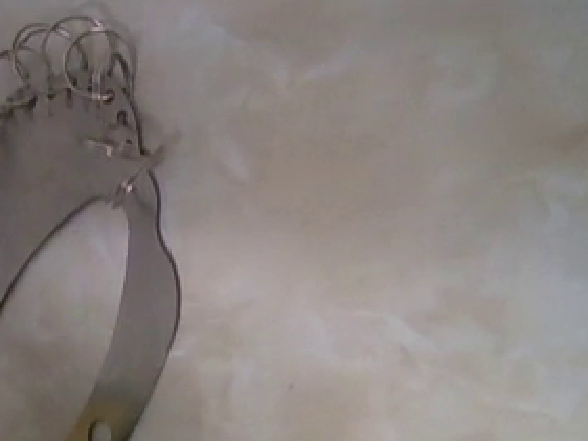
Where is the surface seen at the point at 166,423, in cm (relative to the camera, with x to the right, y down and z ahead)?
(-3.4, 5.4, 21.9)

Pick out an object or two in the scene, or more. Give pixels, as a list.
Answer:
- keyring (155, 322)

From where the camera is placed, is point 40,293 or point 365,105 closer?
point 365,105

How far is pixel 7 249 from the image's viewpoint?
10.44 inches

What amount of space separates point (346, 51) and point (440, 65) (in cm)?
2.5

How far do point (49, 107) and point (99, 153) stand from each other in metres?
0.031

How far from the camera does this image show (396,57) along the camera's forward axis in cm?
20.0

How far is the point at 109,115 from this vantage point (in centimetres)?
24.8

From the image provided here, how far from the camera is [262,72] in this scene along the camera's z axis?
22.0 centimetres

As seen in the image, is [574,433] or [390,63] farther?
[390,63]

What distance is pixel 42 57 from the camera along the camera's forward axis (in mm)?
270

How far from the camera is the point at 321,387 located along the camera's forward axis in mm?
197

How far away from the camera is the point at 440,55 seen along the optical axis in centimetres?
19.3

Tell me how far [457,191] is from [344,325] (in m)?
0.040

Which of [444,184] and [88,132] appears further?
[88,132]

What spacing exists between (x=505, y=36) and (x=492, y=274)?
52mm

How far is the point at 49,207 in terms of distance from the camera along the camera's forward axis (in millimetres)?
256

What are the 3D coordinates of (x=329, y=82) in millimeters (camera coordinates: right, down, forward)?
(8, -34, 208)
